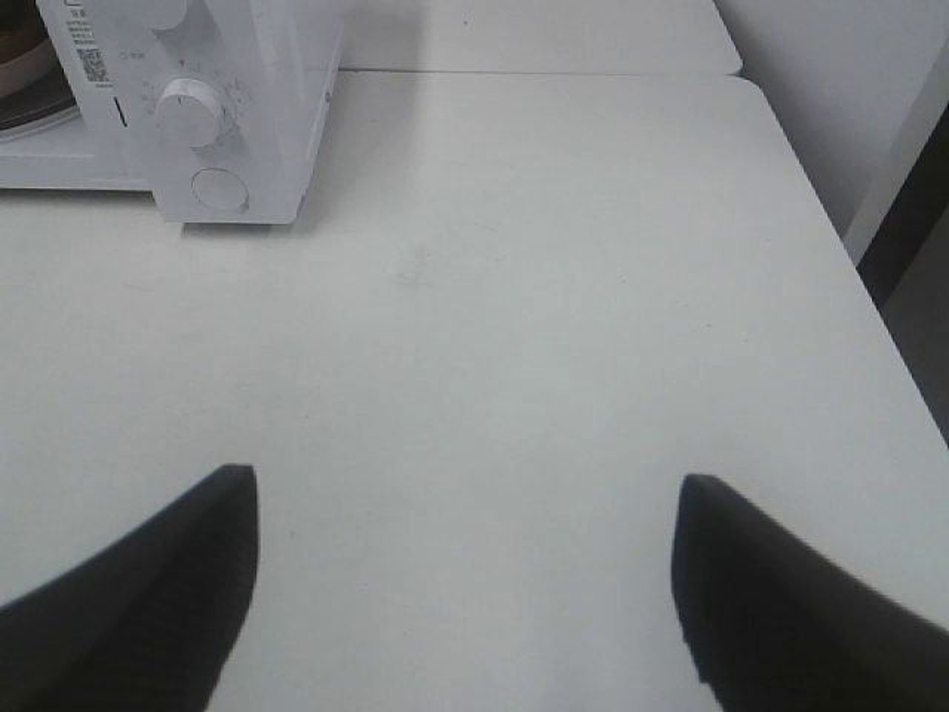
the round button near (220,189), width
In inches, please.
Close to 1.4 inches.
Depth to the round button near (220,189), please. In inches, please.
Roughly 19.6 inches.
